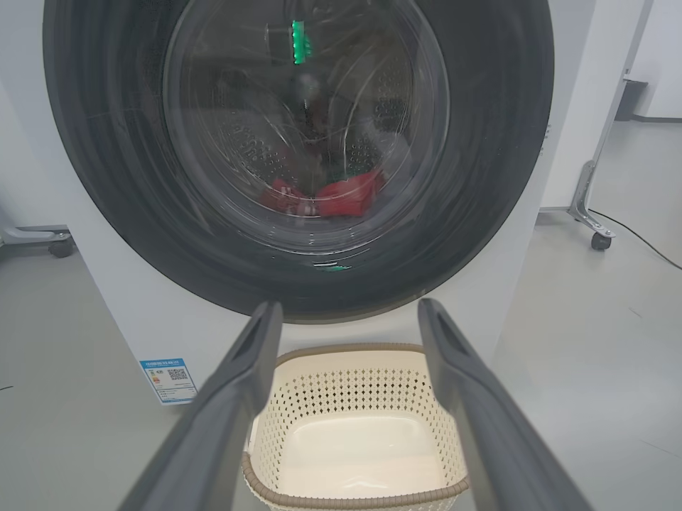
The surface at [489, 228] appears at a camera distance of 39 cm.
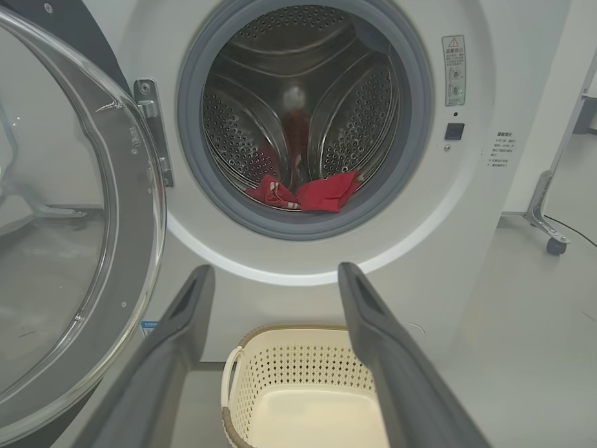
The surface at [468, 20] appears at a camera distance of 37 cm.
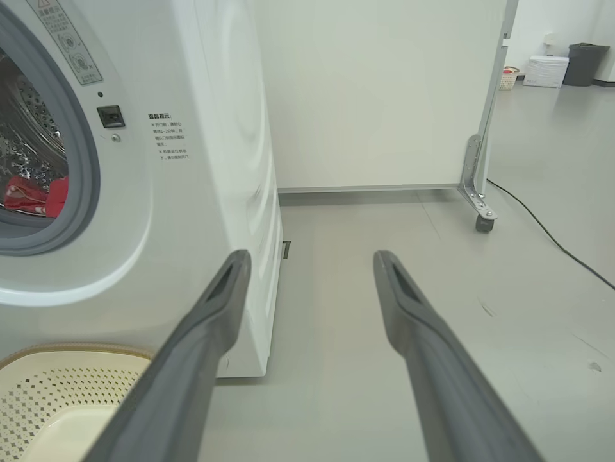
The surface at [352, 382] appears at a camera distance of 54 cm.
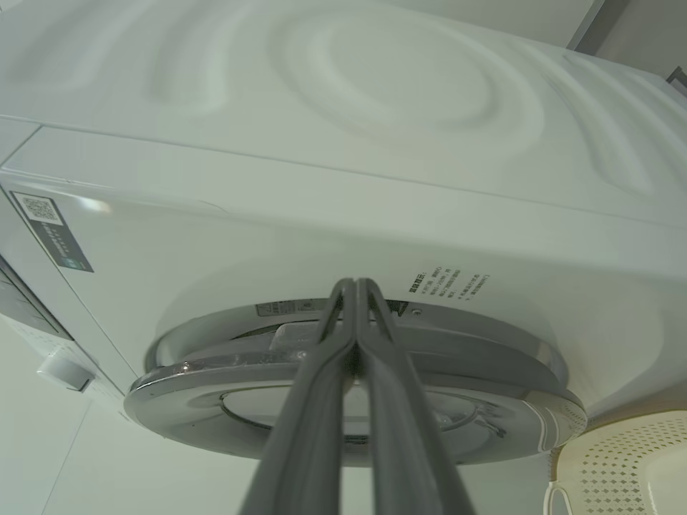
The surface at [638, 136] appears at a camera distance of 33 cm.
